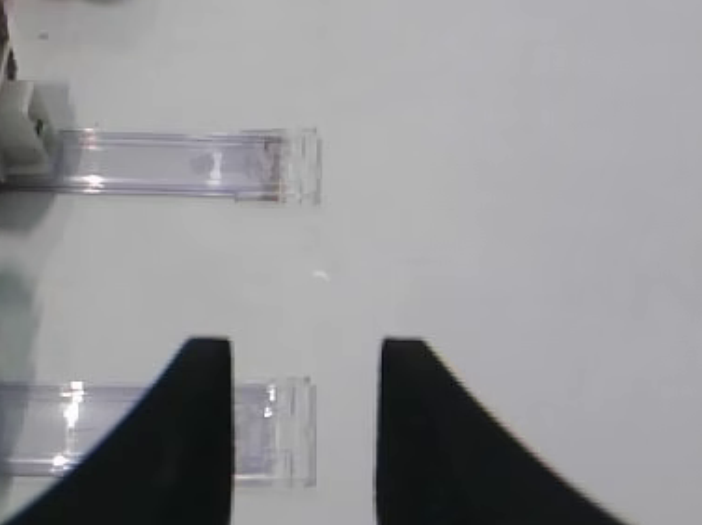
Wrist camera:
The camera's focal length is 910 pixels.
Input: Tell me how far it is between pixel (185, 367) and pixel (17, 172).
[A] 27 centimeters
[B] 39 centimeters
Output: [A]
Input: Quick one: depth of pixel (17, 172)?
[A] 105 centimeters
[B] 61 centimeters
[C] 35 centimeters
Output: [C]
Input: Find the depth of pixel (88, 363).
[A] 32 centimeters
[B] 63 centimeters
Output: [A]
Input: Okay, how far behind pixel (185, 367) does pixel (438, 309) sit?
[A] 24 centimeters
[B] 9 centimeters
[C] 6 centimeters
[D] 15 centimeters
Output: [A]
